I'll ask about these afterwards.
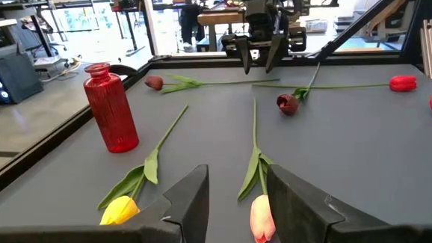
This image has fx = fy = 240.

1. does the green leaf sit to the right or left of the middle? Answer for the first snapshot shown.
left
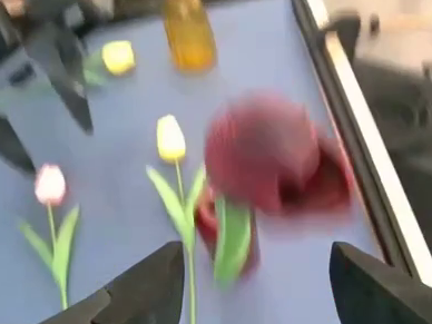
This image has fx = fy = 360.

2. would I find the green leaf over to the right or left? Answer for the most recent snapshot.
left
